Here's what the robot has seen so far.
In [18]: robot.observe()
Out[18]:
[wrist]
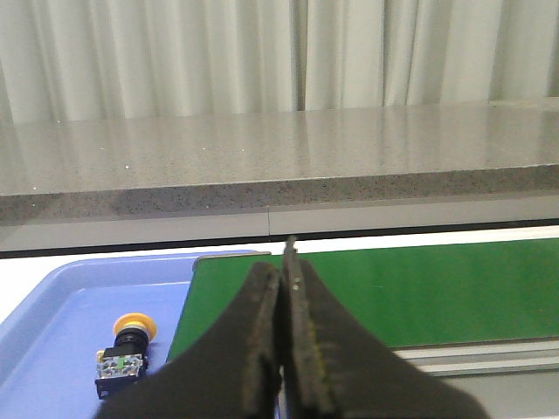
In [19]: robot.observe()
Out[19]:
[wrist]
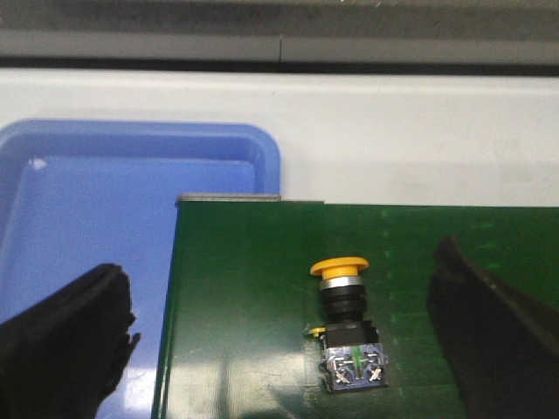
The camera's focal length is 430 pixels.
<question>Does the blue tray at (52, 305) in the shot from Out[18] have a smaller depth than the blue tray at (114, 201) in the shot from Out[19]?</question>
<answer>nope</answer>
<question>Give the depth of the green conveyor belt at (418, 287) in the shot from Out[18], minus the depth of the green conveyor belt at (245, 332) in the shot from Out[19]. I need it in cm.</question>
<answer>9.4 cm</answer>
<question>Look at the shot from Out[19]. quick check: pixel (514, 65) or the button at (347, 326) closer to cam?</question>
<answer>the button at (347, 326)</answer>
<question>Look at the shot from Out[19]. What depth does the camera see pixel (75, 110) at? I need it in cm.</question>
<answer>42.2 cm</answer>
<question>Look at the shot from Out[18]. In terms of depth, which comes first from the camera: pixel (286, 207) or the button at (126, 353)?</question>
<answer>the button at (126, 353)</answer>
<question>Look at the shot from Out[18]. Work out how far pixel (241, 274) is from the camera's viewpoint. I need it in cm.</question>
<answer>41.0 cm</answer>
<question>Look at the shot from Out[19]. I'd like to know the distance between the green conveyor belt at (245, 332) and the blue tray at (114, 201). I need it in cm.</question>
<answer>18.5 cm</answer>
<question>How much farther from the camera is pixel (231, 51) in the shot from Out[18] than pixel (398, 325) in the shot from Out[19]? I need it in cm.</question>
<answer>84.8 cm</answer>
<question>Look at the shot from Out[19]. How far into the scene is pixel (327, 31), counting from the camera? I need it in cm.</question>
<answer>39.5 cm</answer>
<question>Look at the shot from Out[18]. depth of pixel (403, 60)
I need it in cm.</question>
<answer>115.6 cm</answer>
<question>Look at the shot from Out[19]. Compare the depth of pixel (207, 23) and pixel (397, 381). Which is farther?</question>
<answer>pixel (207, 23)</answer>
